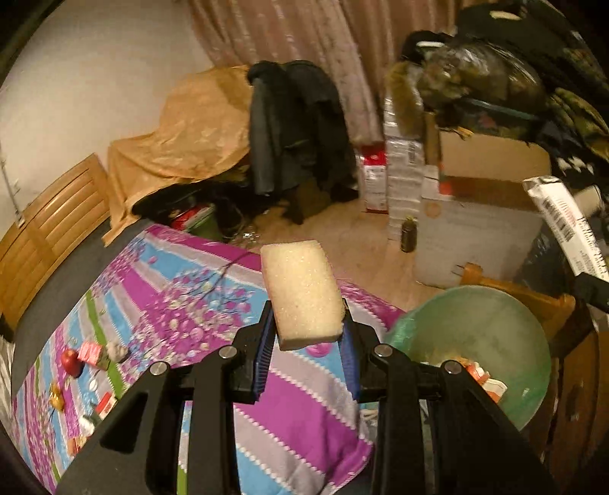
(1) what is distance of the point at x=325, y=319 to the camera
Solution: About 9.7 cm
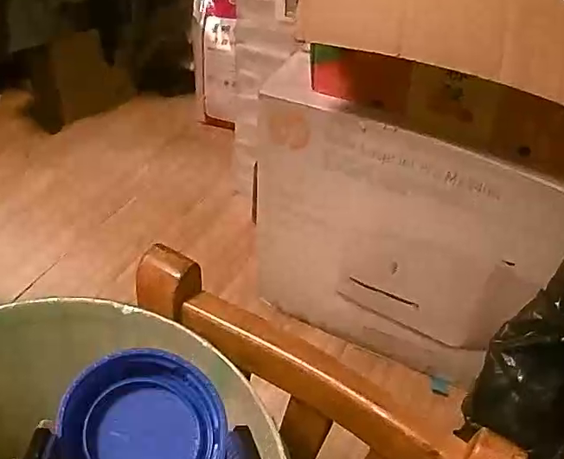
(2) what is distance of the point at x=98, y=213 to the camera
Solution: About 117.8 cm
